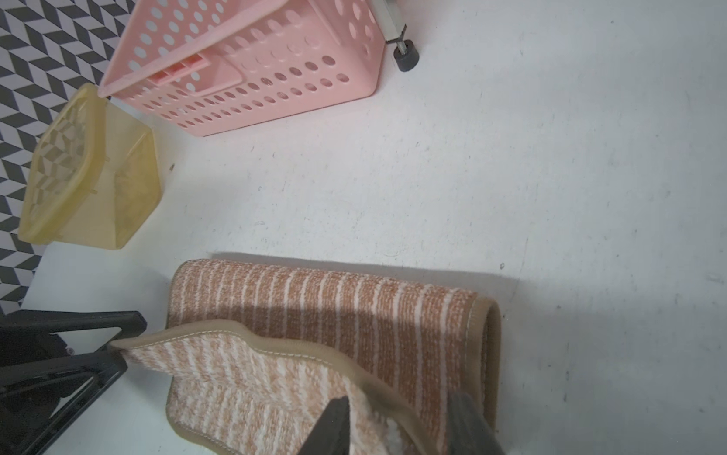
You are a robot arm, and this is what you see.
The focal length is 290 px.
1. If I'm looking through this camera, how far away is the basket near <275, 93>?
216 mm
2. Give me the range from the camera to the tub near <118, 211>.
312 mm
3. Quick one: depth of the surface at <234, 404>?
169 mm
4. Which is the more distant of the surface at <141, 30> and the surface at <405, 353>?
the surface at <141, 30>
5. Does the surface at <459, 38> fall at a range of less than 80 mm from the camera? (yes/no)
no
